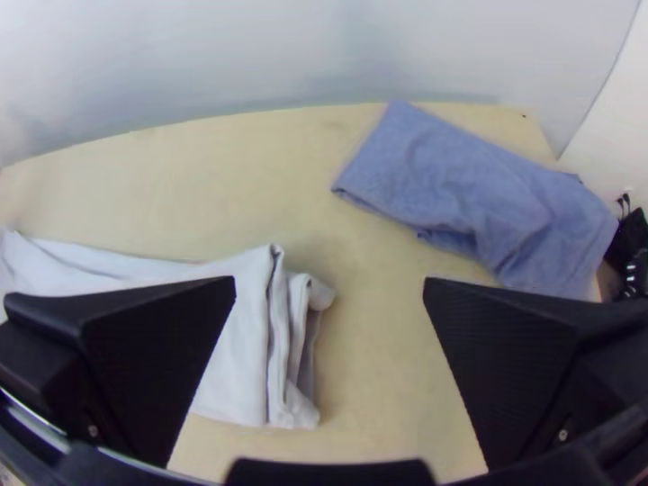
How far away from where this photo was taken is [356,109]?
1.304ft

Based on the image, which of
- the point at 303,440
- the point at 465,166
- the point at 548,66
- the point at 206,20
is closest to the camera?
the point at 303,440

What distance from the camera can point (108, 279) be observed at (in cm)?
31.8

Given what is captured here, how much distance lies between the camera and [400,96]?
0.524 m

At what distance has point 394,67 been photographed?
0.466 meters

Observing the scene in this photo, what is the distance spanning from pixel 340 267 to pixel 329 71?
36.2 cm

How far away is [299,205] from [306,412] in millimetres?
217

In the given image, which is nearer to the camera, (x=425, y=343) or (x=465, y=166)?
(x=425, y=343)

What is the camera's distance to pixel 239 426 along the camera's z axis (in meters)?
0.251

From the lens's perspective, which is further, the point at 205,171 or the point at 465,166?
the point at 205,171

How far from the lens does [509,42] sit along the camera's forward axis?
0.382 m

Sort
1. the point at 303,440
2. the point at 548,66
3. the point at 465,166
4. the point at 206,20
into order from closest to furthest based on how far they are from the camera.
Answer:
the point at 303,440
the point at 465,166
the point at 206,20
the point at 548,66

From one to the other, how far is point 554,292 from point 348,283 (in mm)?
211

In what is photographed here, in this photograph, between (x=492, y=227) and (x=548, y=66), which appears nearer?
(x=492, y=227)

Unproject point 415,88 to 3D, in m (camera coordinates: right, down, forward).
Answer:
(0.170, -0.283, 0.505)

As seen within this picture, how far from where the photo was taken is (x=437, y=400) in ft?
0.809

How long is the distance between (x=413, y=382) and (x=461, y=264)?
0.129m

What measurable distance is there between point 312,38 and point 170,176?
0.308 m

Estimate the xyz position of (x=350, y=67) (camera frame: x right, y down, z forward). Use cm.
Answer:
(4.5, -29.9, 46.9)

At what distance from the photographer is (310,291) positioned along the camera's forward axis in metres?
0.267

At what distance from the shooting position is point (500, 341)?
0.064 m

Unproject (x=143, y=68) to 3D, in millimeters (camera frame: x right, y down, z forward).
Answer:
(-345, -314, 439)

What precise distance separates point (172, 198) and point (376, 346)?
0.984 ft
